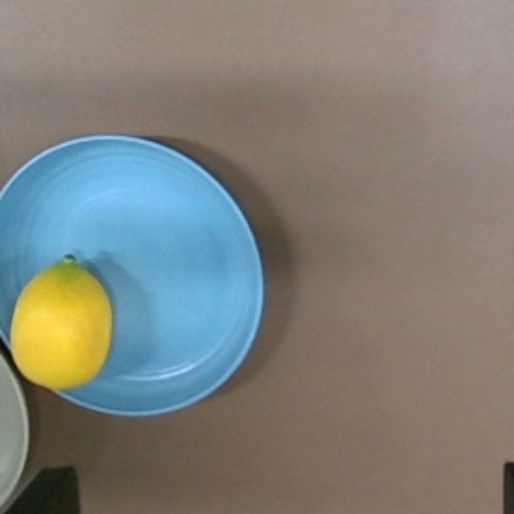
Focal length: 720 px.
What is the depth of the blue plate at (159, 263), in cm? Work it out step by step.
Real size ≈ 20.1 cm
Edge pixels: (17, 173), (232, 374)
Size in the image = √((232 − 17)² + (374 − 173)²) = 294 px
Depth = focal length × real size / size in the image = 720 × 20.1 / 294 = 49.2 cm
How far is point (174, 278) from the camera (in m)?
0.509
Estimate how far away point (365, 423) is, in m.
0.526
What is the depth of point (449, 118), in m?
0.477
